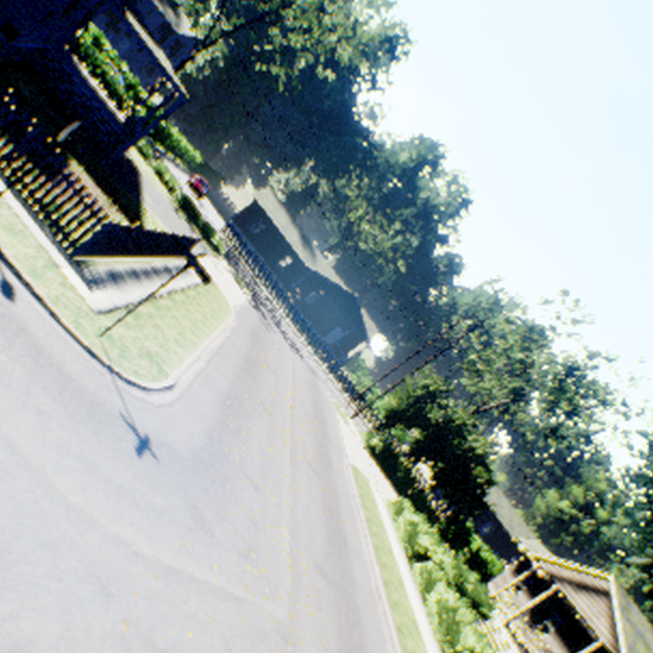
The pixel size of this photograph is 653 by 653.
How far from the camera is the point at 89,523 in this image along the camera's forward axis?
8021mm

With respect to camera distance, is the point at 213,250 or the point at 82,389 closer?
the point at 82,389

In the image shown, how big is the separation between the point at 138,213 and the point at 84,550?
72.3 ft

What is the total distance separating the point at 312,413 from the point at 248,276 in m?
25.2

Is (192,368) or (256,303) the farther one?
(256,303)

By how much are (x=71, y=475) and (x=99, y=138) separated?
2772cm

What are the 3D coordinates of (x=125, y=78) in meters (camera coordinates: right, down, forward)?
(-17.96, -21.67, 60.45)

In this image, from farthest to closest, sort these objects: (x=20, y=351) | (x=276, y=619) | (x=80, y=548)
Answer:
(x=276, y=619) > (x=20, y=351) > (x=80, y=548)

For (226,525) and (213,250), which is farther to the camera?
(213,250)

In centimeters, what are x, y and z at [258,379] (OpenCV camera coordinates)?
(-276, 213, 2664)

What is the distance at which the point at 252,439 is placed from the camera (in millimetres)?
18791

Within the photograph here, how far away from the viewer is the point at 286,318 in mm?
61799

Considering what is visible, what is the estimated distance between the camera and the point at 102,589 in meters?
7.32

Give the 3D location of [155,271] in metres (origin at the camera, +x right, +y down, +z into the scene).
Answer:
(-5.67, -1.73, 22.14)

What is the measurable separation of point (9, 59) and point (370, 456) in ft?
104

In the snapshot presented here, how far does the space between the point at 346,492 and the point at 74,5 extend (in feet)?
68.4

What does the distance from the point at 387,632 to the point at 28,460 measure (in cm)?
1296

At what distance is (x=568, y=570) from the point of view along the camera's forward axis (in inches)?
1406

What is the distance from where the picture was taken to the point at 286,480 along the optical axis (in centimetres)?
1917

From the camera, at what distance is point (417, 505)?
48.1m

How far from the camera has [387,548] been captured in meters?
26.0

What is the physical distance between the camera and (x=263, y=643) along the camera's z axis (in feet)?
33.6

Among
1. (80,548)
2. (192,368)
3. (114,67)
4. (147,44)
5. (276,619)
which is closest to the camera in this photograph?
(80,548)
